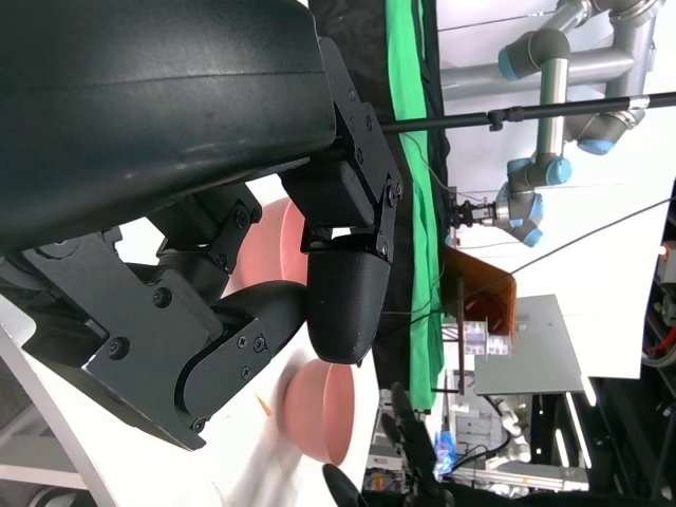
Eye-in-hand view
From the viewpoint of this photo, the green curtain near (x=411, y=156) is 0.92 m away.
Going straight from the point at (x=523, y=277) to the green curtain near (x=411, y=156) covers 1.65 m.
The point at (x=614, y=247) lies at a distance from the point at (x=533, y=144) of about 0.72 m.
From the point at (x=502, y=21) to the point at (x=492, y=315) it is 1.39 m.
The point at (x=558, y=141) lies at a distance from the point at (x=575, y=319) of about 1.55 m.
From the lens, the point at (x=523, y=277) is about 2.30 m away.
